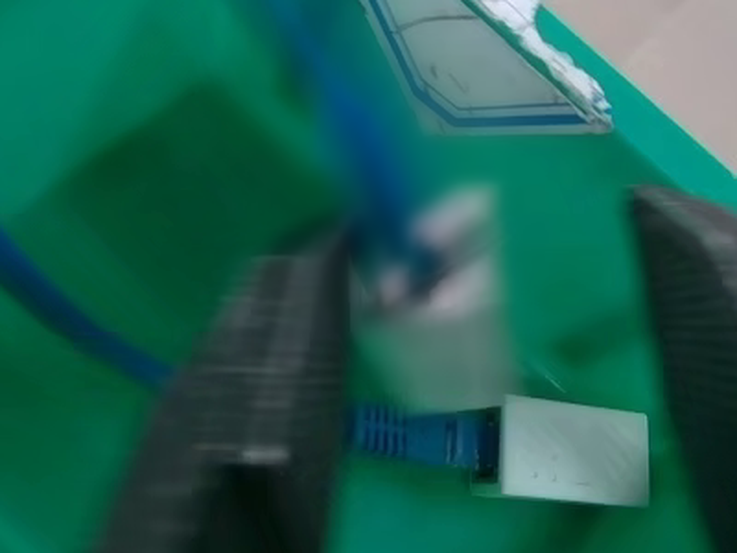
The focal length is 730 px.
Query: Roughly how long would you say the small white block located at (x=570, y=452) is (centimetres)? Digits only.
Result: 3.2
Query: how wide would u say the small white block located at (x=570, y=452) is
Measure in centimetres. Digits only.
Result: 2.0
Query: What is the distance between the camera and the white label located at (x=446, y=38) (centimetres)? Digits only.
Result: 14.2
